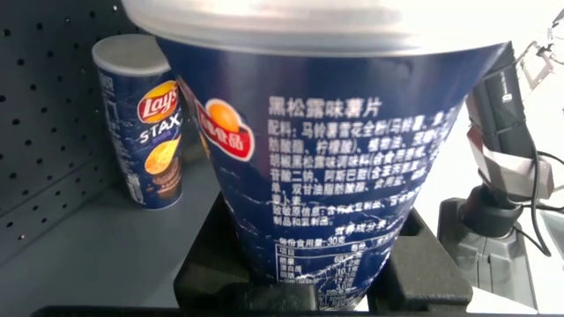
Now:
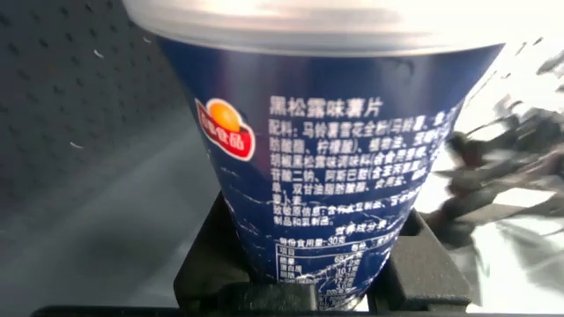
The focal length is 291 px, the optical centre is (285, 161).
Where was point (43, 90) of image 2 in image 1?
[46, 80]
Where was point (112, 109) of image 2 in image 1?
hidden
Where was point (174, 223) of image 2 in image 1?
[191, 216]
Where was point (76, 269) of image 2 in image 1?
[92, 266]
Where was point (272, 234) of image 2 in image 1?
on the gripper
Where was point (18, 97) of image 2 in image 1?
[19, 88]
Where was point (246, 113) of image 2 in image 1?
on the gripper
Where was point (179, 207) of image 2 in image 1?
[195, 200]
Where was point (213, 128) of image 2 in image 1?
on the gripper
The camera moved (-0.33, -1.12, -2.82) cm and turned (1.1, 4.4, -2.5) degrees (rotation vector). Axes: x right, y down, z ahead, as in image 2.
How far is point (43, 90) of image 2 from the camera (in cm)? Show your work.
Match in image 1: (46, 80)
Lens distortion: too large to triangulate
Depth ≈ 27.8 cm
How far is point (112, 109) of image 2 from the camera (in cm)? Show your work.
Match in image 1: hidden, so can't triangulate
Depth ≈ 37.0 cm
